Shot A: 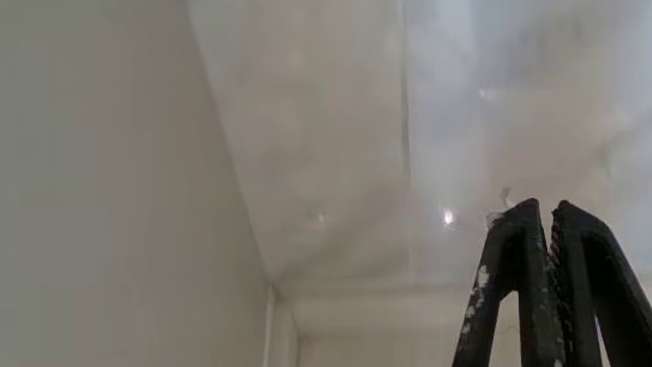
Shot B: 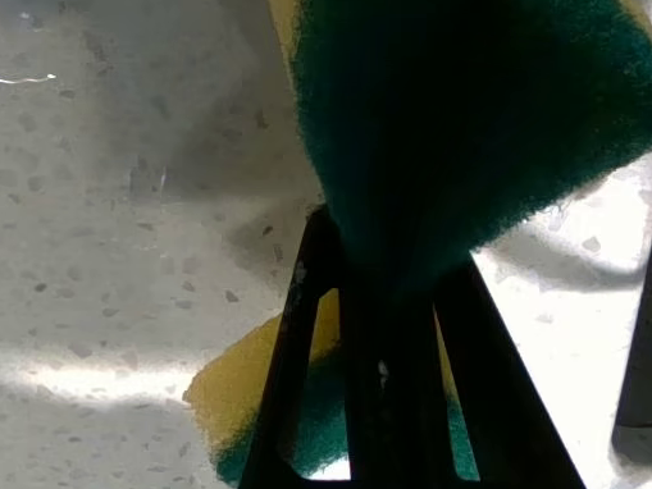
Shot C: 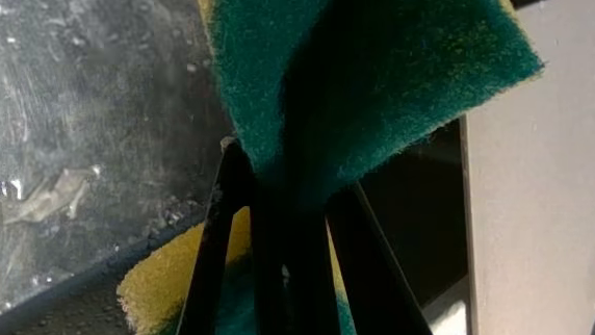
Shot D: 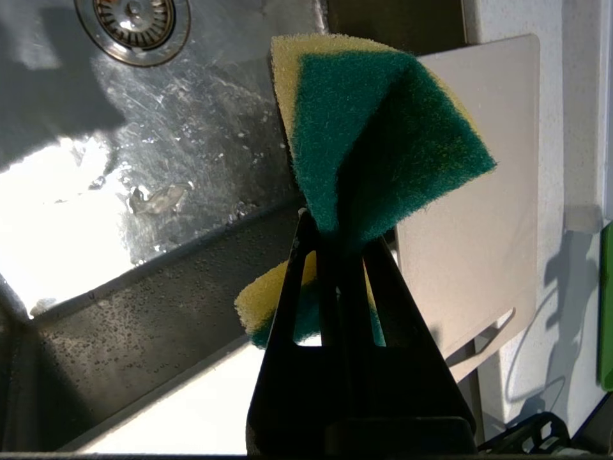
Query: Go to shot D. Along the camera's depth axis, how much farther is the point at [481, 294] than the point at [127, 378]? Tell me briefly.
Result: Something like 170mm.
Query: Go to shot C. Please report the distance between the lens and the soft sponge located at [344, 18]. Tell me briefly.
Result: 98mm, roughly.
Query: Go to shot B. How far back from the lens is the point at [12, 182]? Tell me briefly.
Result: 145mm, roughly.
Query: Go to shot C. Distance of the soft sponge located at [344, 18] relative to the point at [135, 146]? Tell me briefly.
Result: roughly 403mm
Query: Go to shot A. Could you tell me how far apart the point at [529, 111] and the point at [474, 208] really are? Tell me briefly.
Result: Looks like 77mm.
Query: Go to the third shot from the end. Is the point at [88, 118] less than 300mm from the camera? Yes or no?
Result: yes
